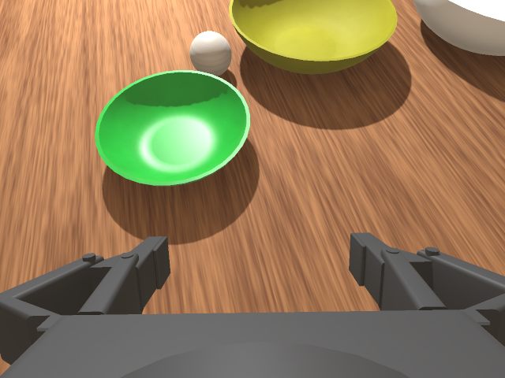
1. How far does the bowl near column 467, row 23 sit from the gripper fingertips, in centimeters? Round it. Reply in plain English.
The Euclidean distance from the gripper fingertips to the bowl near column 467, row 23 is 31 cm.
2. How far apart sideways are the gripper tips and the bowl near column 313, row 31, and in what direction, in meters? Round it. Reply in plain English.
I need to move sideways to line up with the bowl near column 313, row 31, and the move is 0.07 m right.
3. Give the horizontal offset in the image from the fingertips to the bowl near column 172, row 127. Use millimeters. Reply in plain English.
With respect to the gripper tips, the lateral displacement of the bowl near column 172, row 127 is 80 mm left.
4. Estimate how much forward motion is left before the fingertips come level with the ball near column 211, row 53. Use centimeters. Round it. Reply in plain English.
The ball near column 211, row 53 lies ahead of the gripper tips, along the gripper axis, by 17 cm.
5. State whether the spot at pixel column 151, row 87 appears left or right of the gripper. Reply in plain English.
Compared with the jaws, the spot at pixel column 151, row 87 is off to the left.
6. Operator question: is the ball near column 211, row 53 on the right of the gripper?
no
